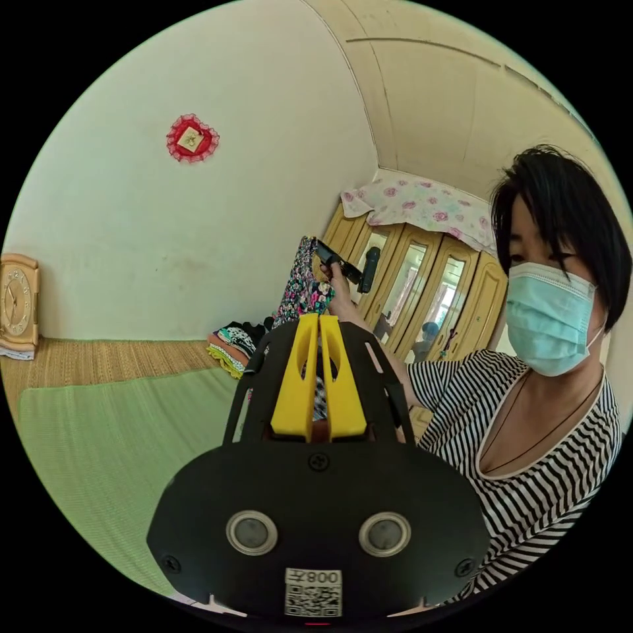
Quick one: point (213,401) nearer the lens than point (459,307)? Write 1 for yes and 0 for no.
1

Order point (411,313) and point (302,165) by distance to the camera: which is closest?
point (302,165)

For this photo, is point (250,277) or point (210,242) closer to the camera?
point (210,242)

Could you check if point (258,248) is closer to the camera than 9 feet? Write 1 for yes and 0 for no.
1

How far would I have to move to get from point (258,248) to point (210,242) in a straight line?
1.3 feet

